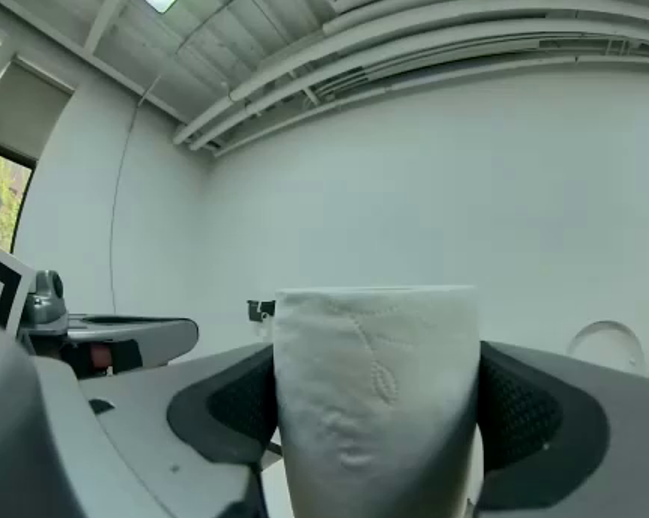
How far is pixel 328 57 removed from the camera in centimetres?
136.4

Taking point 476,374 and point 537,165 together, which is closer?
point 476,374

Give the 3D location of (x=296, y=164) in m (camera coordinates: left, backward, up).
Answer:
(0.240, -1.728, 0.742)

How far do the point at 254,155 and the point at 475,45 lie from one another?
2044 millimetres

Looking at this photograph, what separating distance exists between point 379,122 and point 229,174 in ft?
5.284

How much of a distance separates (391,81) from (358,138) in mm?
505

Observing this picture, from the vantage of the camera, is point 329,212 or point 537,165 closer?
point 537,165

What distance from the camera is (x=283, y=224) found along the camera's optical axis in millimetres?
1692

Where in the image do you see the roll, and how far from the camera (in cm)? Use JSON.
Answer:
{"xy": [376, 422], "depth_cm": 6.1}

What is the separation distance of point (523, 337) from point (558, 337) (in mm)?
177

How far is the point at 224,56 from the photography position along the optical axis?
1.464 meters

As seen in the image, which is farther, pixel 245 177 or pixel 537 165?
pixel 245 177

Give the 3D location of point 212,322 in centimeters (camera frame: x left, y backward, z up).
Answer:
(101.3, -202.1, -57.3)

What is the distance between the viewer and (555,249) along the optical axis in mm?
746

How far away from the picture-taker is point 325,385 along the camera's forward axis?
6.7cm

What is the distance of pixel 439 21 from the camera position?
0.790 metres

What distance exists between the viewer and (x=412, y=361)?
0.200ft

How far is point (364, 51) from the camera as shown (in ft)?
3.561
